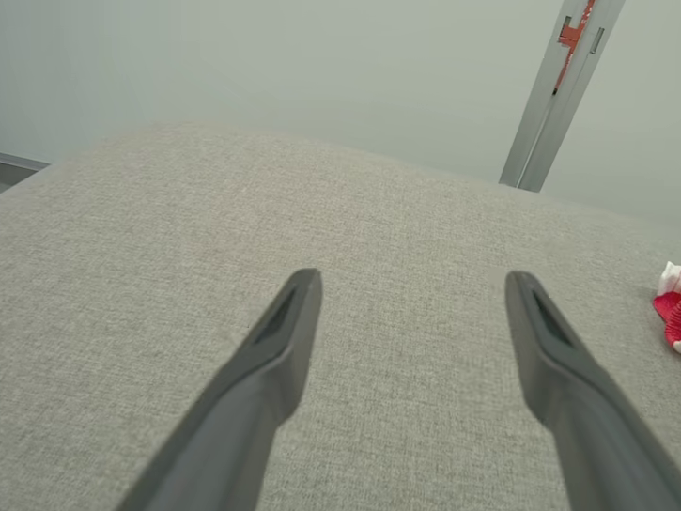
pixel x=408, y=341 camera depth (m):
0.243
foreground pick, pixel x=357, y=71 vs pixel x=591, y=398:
pixel x=591, y=398
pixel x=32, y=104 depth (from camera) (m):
0.860
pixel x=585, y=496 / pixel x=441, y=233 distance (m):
0.278
